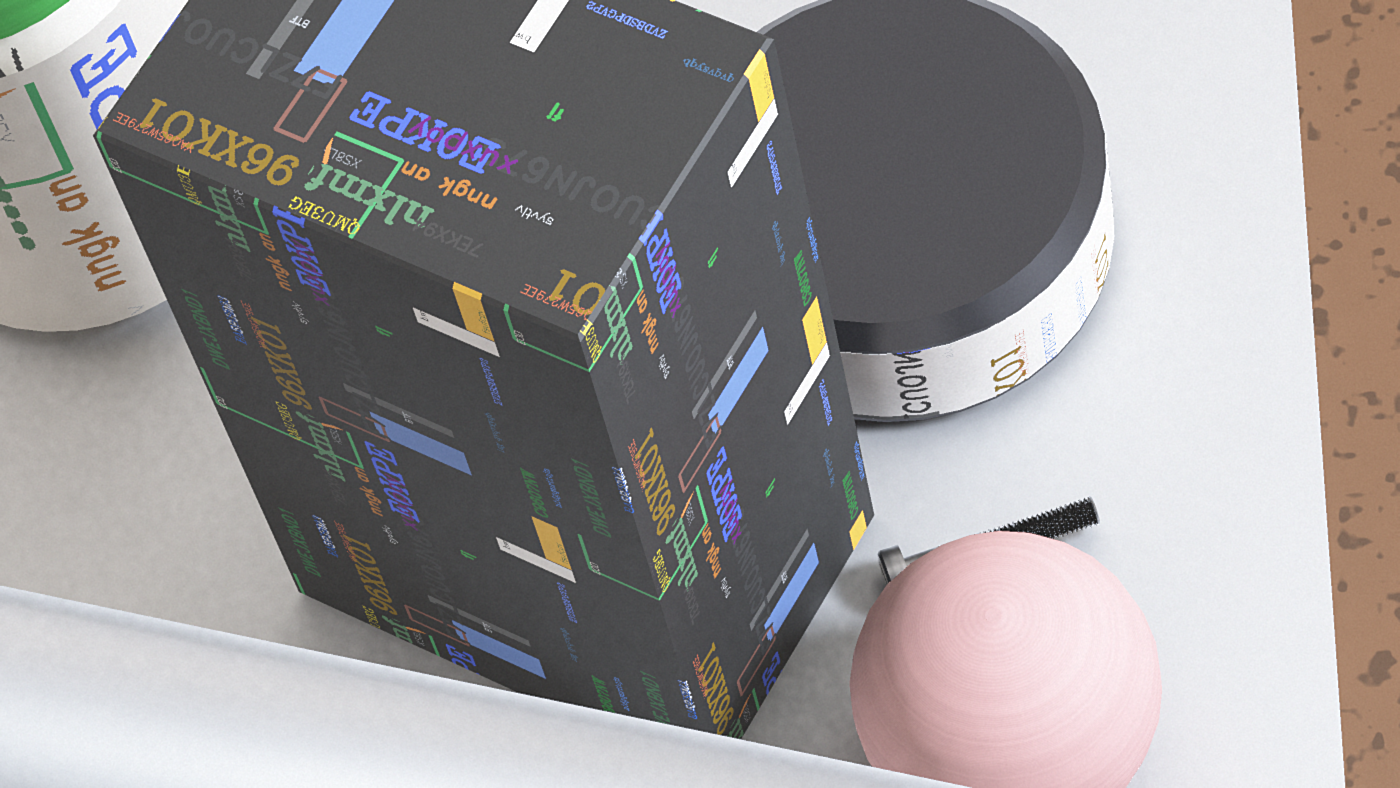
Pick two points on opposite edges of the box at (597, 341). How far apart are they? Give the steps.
Actual size: about 11.4 cm
Endpoints: (222, 421), (827, 293)
Apparent size = sqrt((827 - 222)^2 + (421 - 293)^2) = 618 px
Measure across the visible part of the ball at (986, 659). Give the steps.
Actual size: about 5.5 cm
Endpoints: (853, 659), (1157, 659)
Apparent size = 1157 - 853 = 304 px
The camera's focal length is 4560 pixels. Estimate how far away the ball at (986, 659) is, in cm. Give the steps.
Distance = focal length * actual size / apparent size = 4560 * 5.5 / 304 = 82.5 cm
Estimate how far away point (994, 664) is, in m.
0.80
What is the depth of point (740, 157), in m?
0.75
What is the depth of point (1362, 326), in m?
1.14
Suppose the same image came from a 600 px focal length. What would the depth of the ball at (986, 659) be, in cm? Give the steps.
Distance = focal length * actual size / apparent size = 600 * 5.5 / 304 = 10.9 cm
